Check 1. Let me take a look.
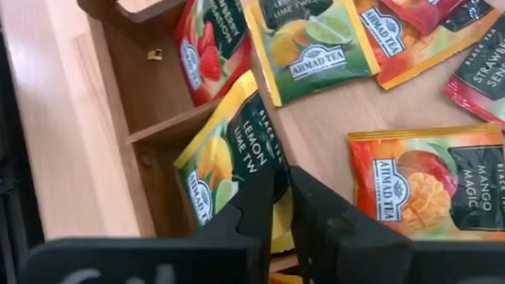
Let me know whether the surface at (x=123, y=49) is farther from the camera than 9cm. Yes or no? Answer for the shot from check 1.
Yes
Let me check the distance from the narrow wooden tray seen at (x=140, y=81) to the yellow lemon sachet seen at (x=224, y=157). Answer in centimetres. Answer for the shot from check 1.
8.3cm
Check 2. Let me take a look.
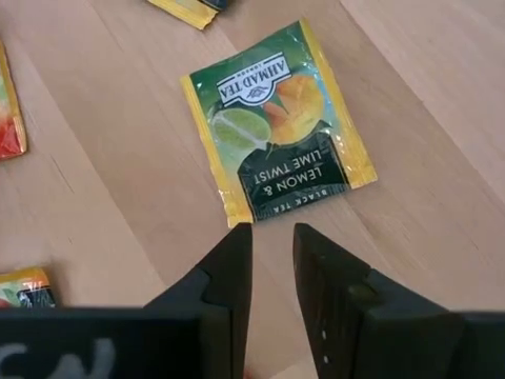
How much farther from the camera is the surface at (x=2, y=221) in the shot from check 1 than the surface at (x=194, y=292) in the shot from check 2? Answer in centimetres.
14.2cm
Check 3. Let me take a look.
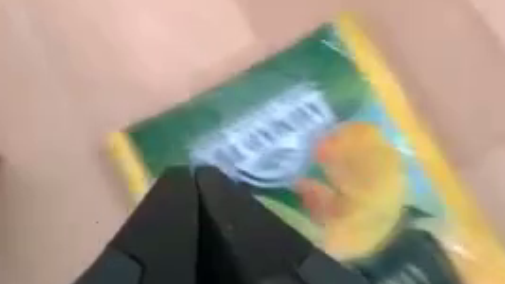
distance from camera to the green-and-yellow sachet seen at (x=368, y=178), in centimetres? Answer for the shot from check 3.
14.6cm
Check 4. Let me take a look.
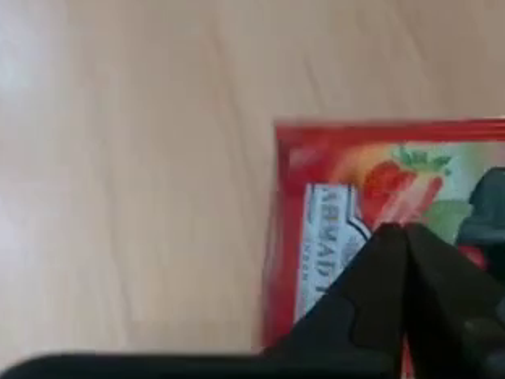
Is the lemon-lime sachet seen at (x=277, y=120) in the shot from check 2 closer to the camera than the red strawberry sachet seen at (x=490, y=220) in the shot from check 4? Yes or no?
No
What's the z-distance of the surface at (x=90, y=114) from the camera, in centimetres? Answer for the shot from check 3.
14.6cm
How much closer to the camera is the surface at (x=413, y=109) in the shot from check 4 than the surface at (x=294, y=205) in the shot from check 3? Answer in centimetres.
2.4cm
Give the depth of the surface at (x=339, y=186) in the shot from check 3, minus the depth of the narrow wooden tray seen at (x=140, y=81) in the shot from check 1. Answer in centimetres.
-2.9cm
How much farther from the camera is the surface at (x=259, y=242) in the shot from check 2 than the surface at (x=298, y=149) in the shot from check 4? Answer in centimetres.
2.3cm
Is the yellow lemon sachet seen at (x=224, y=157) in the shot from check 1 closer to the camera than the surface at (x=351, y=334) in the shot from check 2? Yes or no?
No
